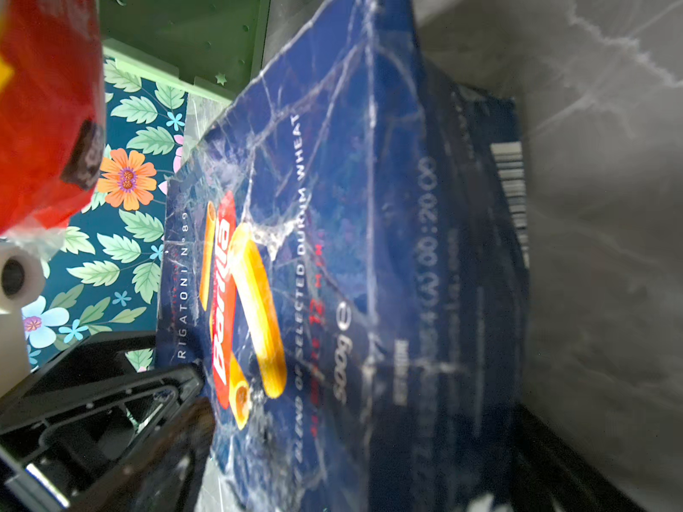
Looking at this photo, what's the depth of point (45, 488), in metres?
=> 0.137 metres
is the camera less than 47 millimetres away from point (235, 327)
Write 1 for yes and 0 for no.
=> 0
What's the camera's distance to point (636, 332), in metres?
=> 0.072 metres
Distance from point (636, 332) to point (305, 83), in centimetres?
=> 10.5 centimetres
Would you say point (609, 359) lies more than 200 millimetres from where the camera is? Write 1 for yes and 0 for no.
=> 0
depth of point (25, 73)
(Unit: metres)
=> 0.075 metres
